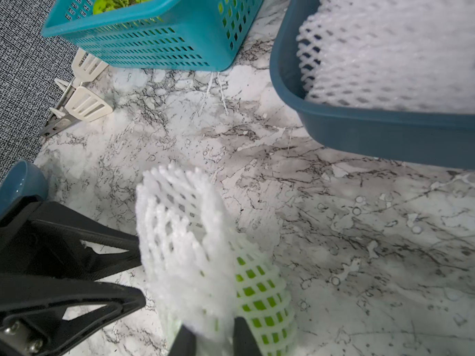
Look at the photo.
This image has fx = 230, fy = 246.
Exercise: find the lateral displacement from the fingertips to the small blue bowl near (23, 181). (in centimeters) left 32.9
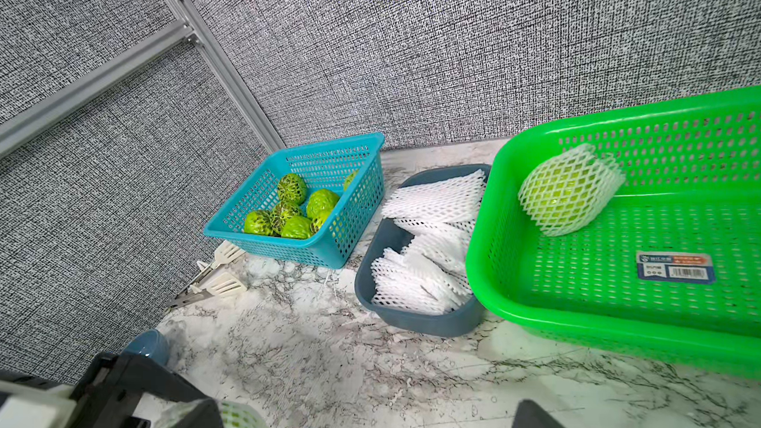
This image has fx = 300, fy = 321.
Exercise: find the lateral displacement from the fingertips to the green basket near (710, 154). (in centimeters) right 34.2
